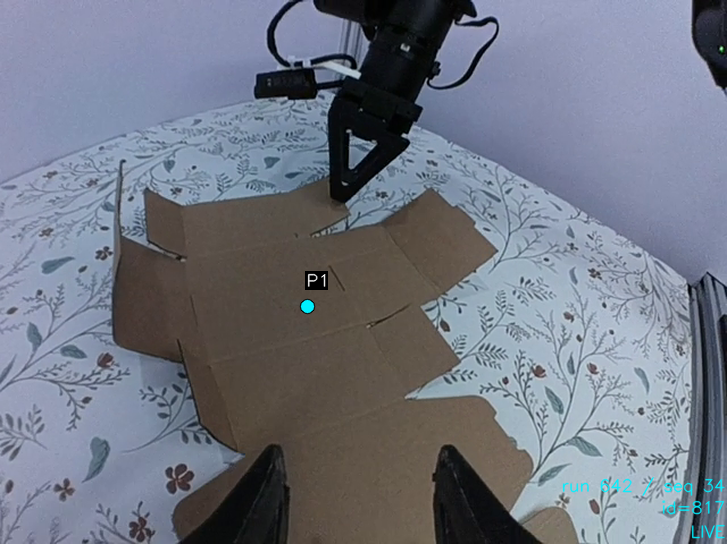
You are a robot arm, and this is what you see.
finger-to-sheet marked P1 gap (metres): 0.183
